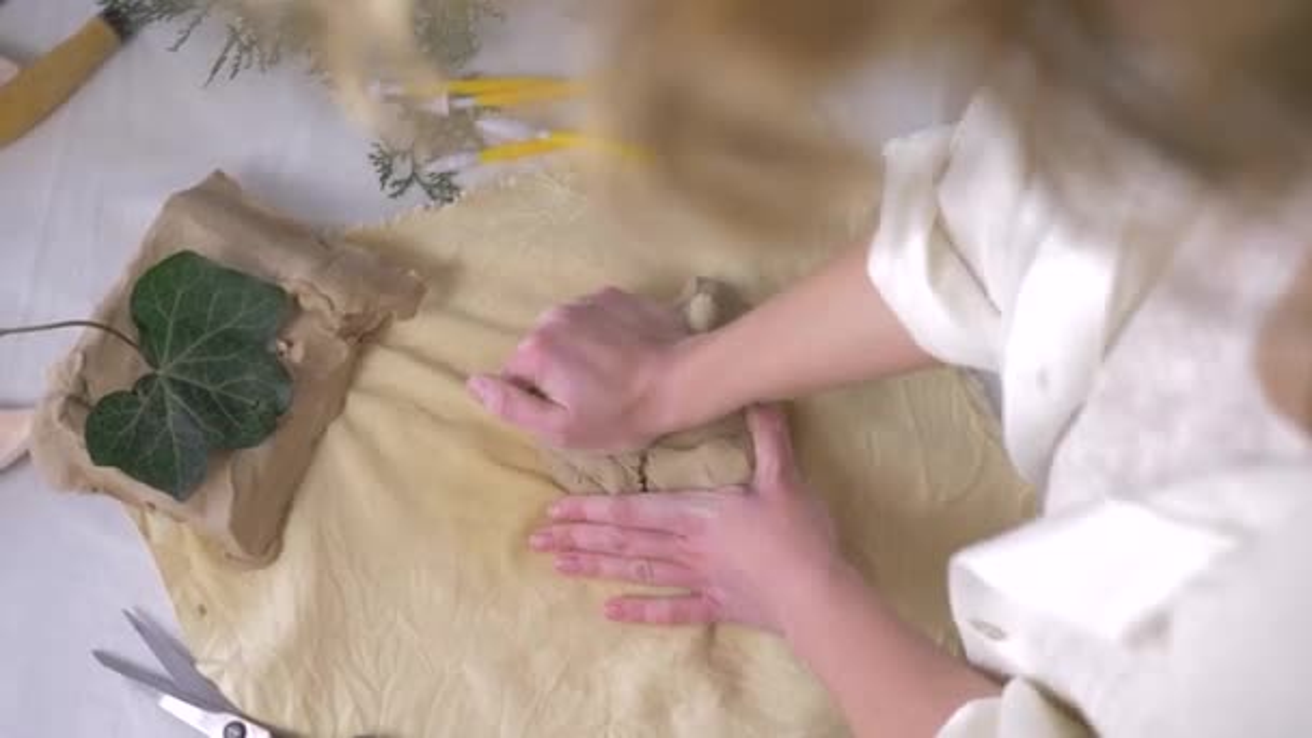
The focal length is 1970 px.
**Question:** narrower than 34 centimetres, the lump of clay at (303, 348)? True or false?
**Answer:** True.

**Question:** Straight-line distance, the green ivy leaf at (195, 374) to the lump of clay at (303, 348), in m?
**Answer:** 0.064

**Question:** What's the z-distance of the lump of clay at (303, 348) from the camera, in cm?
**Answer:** 112.9

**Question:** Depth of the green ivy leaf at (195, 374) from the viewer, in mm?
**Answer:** 1100

